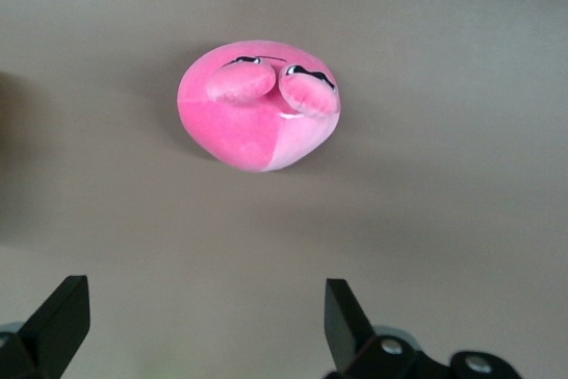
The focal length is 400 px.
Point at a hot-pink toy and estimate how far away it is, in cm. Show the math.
Pixel: (278, 127)
Edge pixels: (259, 41), (259, 171)
Size in the image = 171 - 41 = 130 px
Physical size ≈ 13.6 cm
Depth = focal length * physical size / size in the image = 400 * 13.6 / 130 = 41.8 cm
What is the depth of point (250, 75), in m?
0.326
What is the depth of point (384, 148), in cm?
54.4
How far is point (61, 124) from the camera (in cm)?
53.7
